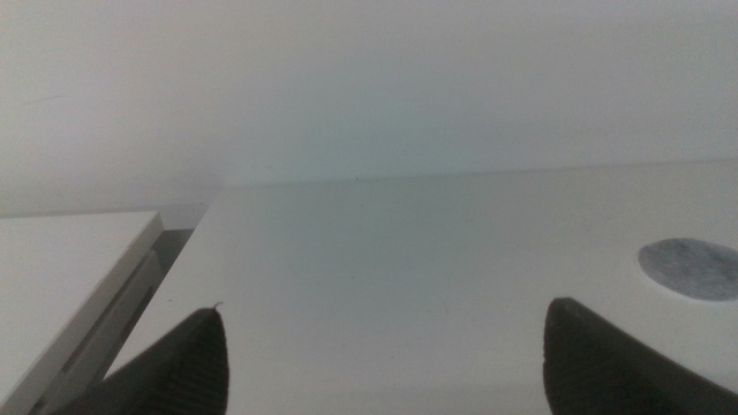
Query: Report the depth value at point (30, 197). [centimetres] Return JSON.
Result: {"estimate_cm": 66.5}
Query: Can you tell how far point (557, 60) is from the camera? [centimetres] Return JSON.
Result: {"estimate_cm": 57.4}
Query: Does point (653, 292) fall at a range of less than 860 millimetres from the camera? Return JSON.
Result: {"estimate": true}
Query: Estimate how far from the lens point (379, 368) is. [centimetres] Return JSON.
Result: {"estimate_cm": 35.5}
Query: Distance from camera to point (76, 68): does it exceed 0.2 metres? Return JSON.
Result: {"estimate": true}
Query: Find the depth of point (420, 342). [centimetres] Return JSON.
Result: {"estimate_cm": 37.5}
